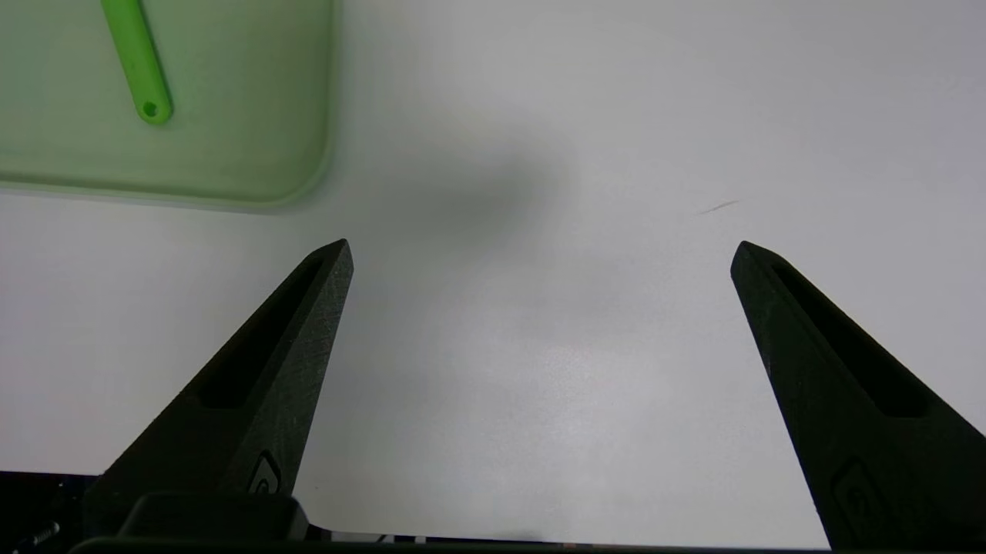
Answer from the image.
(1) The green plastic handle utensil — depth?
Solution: 8.9 inches.
